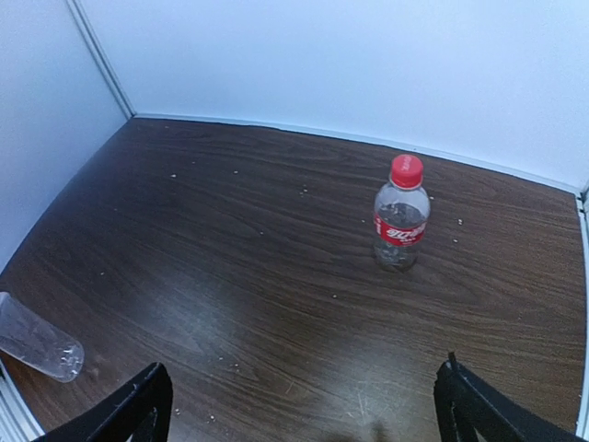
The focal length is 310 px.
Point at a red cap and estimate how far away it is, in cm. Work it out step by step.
Position in the image: (407, 170)
Edge pixels: (405, 189), (408, 155)
Size in the image = sqrt((408 - 405)^2 + (189 - 155)^2) = 34 px
Real size: about 3.3 cm
Depth = focal length * real size / size in the image = 310 * 3.3 / 34 = 30.1 cm
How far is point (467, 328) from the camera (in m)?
0.322
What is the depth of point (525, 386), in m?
0.259
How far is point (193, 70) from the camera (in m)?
0.619
